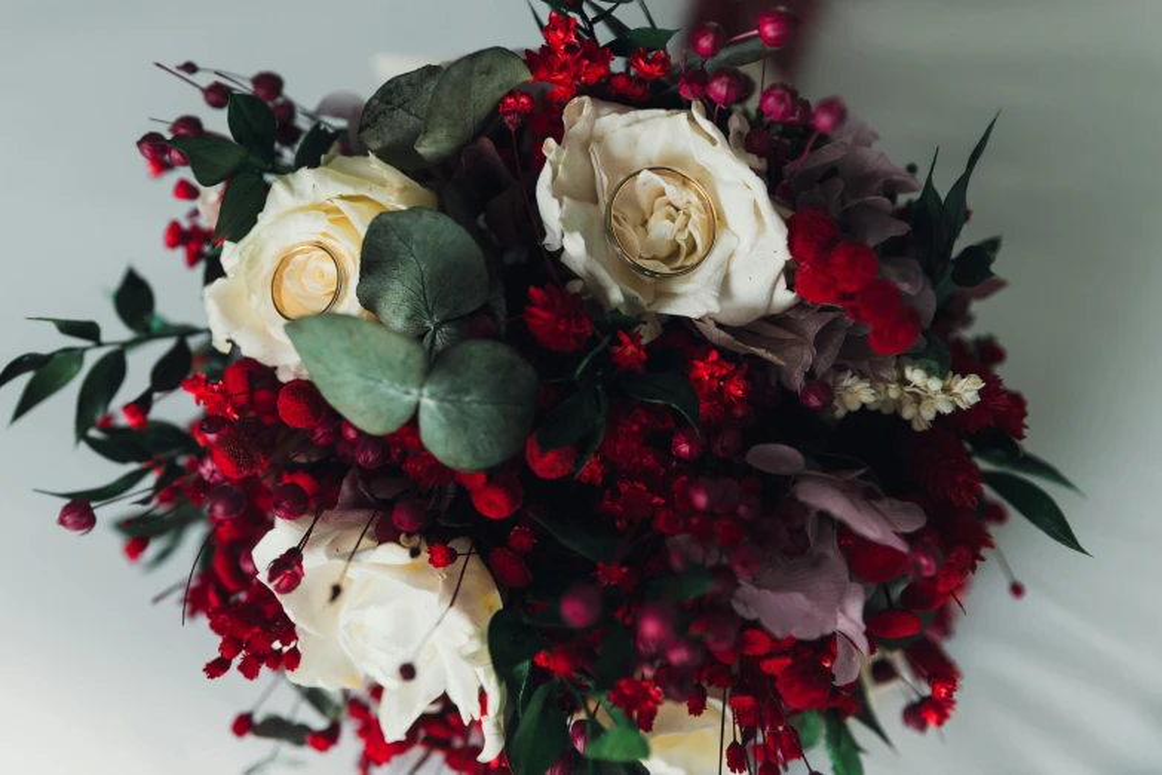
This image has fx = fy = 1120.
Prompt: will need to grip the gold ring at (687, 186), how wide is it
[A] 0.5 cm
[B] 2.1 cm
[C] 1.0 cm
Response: [B] 2.1 cm

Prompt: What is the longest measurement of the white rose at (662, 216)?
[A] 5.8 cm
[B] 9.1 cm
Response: [A] 5.8 cm

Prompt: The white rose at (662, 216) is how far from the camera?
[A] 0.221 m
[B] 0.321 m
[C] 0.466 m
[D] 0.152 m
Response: [A] 0.221 m

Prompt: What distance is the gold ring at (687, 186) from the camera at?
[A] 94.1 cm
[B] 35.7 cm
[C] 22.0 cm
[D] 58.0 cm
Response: [C] 22.0 cm

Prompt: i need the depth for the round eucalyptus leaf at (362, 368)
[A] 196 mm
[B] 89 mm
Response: [A] 196 mm

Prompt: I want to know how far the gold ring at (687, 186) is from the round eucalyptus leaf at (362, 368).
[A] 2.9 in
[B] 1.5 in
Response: [A] 2.9 in

